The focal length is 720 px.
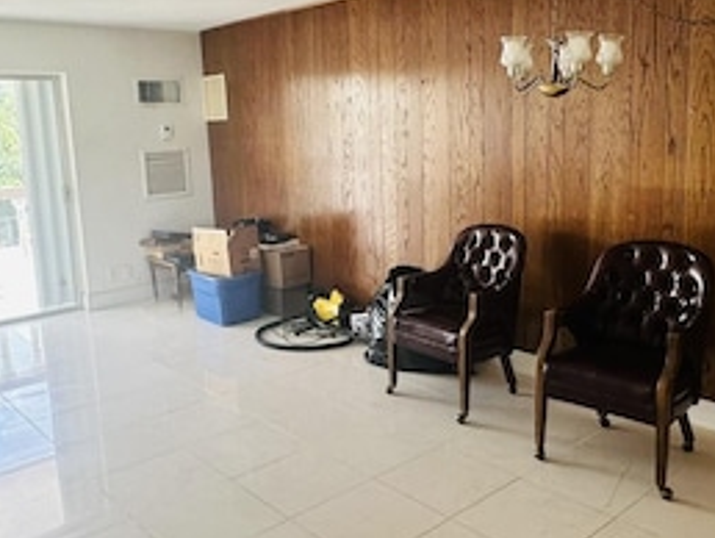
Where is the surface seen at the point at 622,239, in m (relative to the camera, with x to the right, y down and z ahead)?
(1.36, -0.16, 3.62)

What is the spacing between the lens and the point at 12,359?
5062 mm

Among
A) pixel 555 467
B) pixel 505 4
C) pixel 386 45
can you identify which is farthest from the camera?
pixel 386 45

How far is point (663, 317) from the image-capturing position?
3.29 m

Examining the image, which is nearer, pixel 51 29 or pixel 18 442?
pixel 18 442

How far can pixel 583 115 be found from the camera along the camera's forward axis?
368 cm

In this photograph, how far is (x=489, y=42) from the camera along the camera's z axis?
4.08 m

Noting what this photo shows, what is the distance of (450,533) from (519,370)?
1.73m

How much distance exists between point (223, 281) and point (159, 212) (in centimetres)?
136

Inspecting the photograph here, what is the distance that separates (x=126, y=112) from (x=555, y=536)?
5.07 meters

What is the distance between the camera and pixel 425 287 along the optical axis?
4.16 metres

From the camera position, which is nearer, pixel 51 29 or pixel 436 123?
pixel 436 123

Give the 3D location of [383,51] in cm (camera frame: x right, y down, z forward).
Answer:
(18, -148, 476)

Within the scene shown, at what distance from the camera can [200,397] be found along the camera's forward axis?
164 inches

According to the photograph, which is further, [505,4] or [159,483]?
[505,4]

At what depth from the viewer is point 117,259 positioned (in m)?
6.38

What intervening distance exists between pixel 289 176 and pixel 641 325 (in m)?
3.31

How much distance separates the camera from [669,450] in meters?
3.12

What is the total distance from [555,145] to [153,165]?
3.92m

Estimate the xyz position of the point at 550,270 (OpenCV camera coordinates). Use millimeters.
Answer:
(1089, -3, 4002)

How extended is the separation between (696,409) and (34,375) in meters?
3.91

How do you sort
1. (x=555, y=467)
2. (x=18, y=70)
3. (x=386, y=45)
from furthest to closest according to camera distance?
(x=18, y=70) > (x=386, y=45) > (x=555, y=467)

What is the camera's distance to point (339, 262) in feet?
18.2
